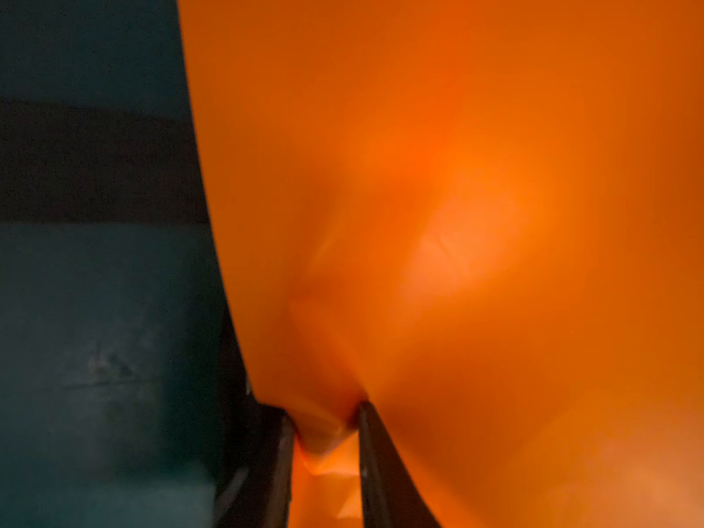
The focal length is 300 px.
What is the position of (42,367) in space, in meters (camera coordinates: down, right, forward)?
(0.025, -0.080, 0.070)

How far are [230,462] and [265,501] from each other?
4.0 cm

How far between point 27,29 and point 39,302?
0.058 metres

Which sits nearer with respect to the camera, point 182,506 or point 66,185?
point 66,185

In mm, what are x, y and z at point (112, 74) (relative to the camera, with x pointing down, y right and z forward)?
(-42, -56, 63)

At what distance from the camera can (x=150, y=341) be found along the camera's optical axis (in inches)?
3.06

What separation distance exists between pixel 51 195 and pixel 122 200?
1.5 cm

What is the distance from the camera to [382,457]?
7.3 cm

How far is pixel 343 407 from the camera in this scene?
8.8 centimetres

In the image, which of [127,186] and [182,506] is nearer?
[127,186]

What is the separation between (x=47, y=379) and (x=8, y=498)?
33 mm

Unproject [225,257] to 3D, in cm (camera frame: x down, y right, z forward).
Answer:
(-0.2, -3.5, 7.9)

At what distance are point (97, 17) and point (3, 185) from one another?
42 millimetres

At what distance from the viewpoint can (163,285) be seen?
7.6 centimetres

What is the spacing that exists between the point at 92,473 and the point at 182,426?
2.6cm

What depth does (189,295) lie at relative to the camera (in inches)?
3.12

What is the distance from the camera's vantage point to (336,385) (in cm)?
8.9

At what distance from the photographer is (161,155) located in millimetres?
70

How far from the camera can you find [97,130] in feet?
0.212

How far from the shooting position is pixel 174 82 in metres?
0.069
